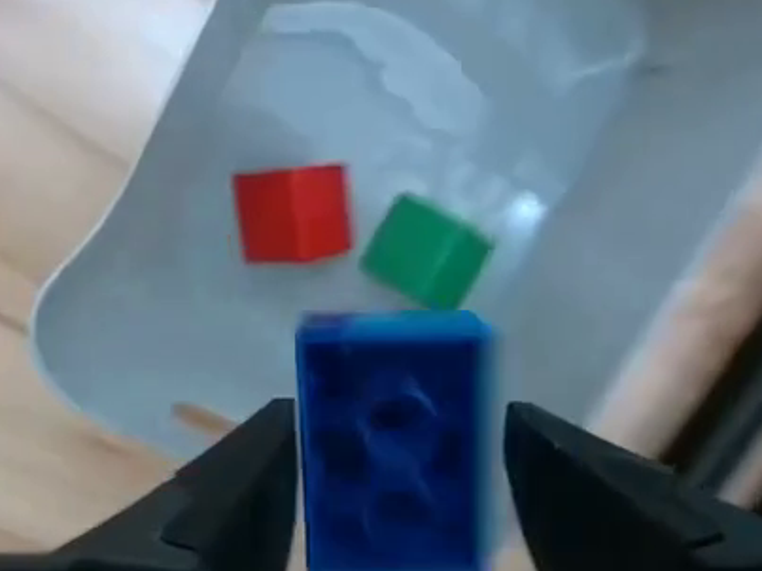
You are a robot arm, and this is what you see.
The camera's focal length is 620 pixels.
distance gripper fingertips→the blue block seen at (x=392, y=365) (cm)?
Approximately 1 cm.
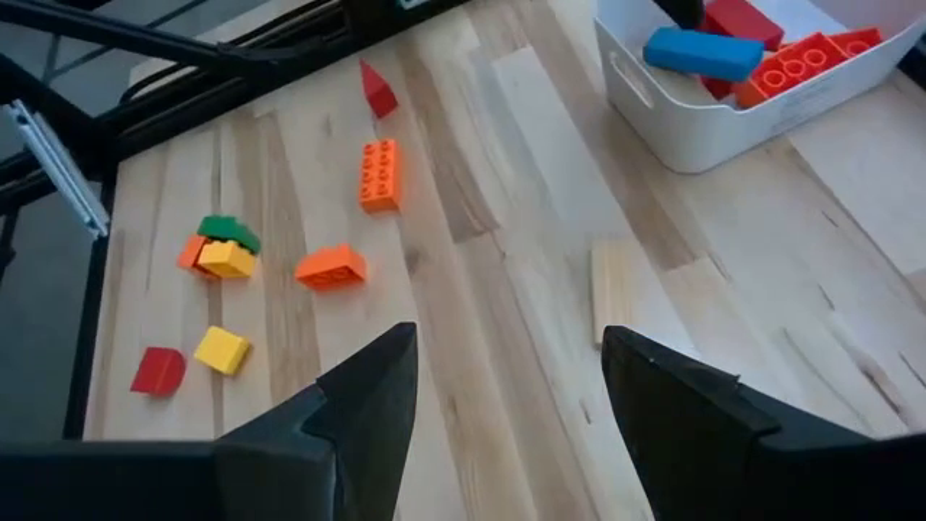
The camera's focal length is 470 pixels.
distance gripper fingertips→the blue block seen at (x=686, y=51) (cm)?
Approximately 32 cm.
